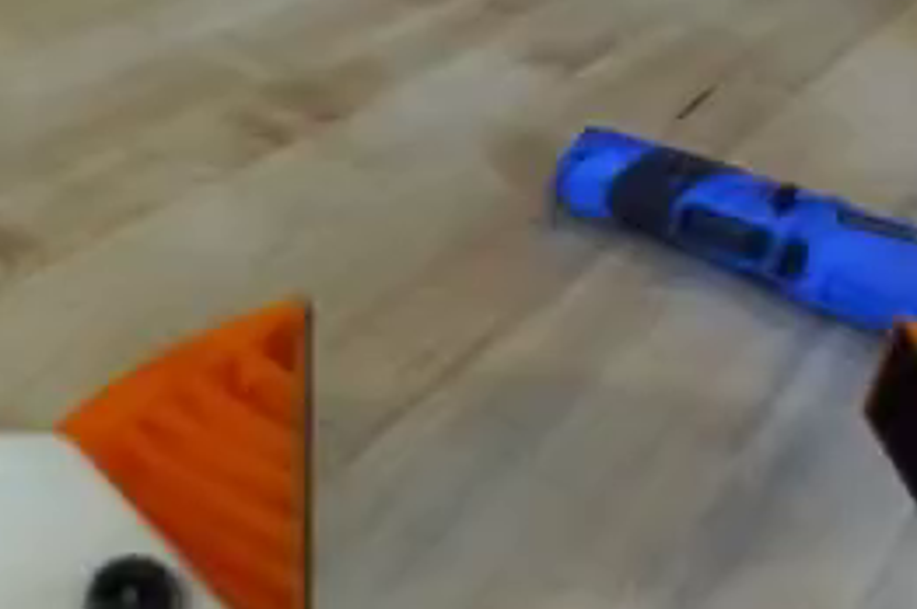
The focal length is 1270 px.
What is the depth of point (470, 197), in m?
0.561
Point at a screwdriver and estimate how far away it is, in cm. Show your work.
Position in the image: (876, 271)
Opposite edges: (829, 313), (862, 213)
Apparent size = sqrt((862 - 829)**2 + (313 - 213)**2) = 105 px
Physical size ~ 4.2 cm
Depth = focal length * physical size / apparent size = 1270 * 4.2 / 105 = 50.8 cm
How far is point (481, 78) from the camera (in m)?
0.654
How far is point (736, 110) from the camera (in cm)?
67.3
